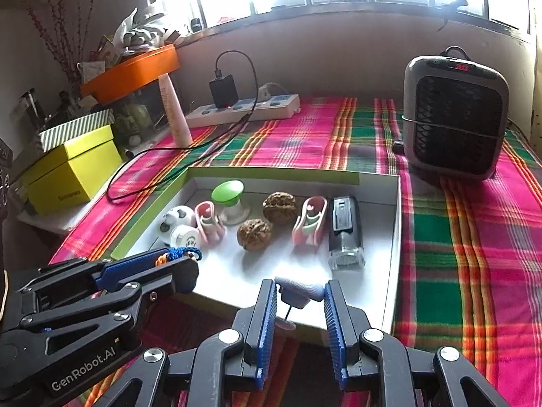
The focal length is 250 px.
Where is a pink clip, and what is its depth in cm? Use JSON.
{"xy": [309, 227], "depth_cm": 21.1}
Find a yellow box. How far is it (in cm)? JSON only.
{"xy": [93, 158], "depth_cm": 37.2}
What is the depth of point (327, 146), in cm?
32.7
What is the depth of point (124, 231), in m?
0.277
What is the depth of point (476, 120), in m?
0.189
